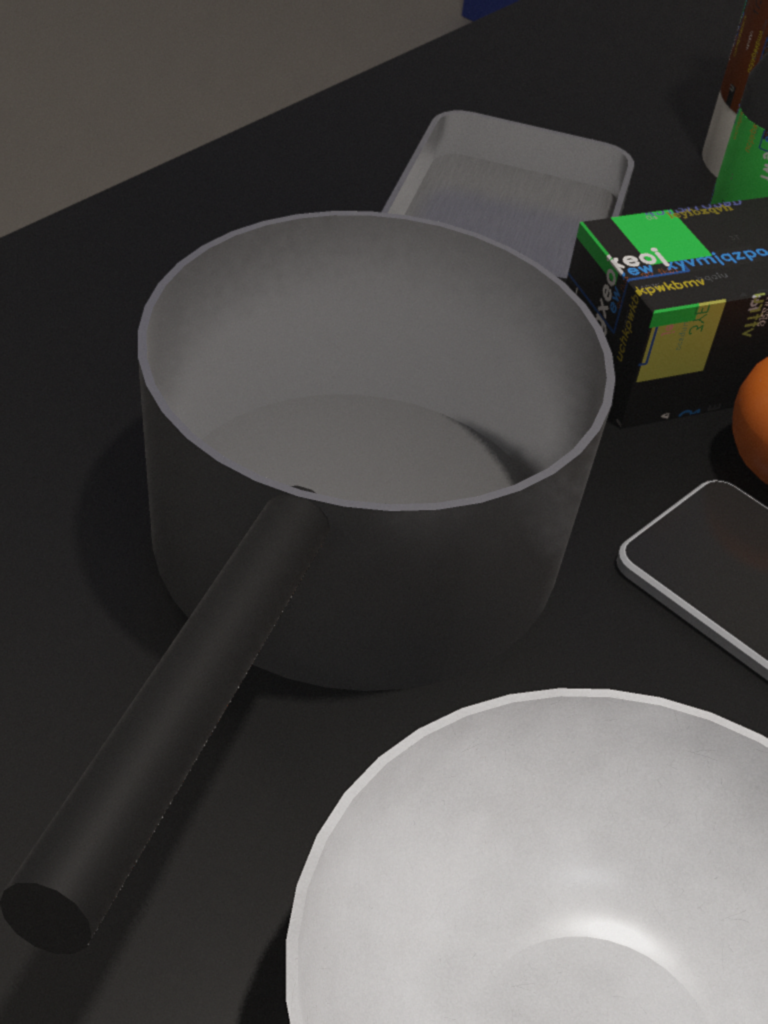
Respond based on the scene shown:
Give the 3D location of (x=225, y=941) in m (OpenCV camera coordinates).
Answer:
(-0.049, 0.133, 0.419)

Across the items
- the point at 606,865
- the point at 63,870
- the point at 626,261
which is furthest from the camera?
the point at 626,261

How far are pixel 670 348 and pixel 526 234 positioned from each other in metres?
0.155

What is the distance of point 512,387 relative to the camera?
1.856 ft

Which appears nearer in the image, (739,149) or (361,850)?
(361,850)

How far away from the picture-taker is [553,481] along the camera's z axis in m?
0.447

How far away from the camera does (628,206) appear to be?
0.746m

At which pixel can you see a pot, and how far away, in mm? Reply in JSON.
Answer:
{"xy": [344, 411], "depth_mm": 595}

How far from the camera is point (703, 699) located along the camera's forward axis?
505 mm

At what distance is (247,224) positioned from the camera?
69.8 centimetres

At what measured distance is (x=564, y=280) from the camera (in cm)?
64.3

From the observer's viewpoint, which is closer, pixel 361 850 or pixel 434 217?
pixel 361 850

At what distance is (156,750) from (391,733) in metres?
0.164

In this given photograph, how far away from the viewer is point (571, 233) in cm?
71.6

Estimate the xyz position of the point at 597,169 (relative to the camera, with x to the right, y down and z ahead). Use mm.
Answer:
(117, -188, 746)

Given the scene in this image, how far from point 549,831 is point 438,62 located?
1.836 ft

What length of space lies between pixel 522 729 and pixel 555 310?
177 mm

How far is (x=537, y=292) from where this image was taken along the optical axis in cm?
53.1
